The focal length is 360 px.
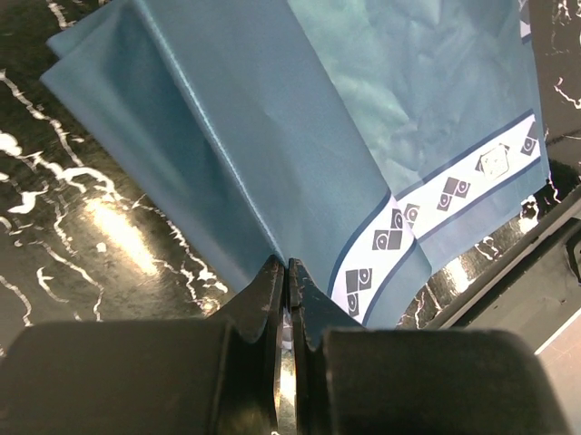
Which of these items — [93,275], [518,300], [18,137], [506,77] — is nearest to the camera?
[18,137]

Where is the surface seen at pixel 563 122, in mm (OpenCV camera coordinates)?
(266, -96, 343)

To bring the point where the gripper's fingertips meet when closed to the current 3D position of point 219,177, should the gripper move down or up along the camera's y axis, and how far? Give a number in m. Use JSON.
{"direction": "up", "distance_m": 0.048}

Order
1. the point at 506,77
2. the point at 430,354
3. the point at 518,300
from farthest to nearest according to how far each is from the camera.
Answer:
the point at 518,300
the point at 506,77
the point at 430,354

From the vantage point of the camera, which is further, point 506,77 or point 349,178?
point 506,77

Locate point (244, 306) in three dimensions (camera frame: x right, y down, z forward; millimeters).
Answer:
(-12, 22, 92)

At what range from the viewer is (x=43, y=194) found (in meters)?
0.208

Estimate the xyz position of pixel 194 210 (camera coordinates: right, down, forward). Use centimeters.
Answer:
(-6.4, -0.7, 23.2)

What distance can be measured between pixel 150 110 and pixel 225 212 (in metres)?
0.077

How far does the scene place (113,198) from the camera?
22.2cm

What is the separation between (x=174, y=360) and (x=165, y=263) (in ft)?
0.722

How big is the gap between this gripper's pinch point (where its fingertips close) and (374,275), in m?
0.141

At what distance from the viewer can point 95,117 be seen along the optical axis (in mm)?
197

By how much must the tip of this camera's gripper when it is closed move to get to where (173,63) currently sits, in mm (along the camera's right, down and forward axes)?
(-62, -104, 41)

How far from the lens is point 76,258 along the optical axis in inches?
8.82

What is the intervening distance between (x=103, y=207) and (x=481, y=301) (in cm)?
37.1

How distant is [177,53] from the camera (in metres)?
0.190

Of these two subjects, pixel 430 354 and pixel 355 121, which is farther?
pixel 355 121

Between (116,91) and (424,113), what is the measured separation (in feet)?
0.732

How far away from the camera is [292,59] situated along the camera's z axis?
8.91 inches

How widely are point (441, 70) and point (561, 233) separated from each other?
0.838 feet

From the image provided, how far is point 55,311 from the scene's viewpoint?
228 millimetres

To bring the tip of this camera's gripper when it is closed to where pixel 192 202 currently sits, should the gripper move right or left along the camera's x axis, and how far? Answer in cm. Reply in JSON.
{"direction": "left", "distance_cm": 6.3}

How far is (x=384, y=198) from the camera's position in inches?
10.86

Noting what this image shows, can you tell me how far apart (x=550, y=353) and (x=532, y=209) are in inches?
15.79

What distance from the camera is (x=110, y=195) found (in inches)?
8.69

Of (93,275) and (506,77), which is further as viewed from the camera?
(506,77)
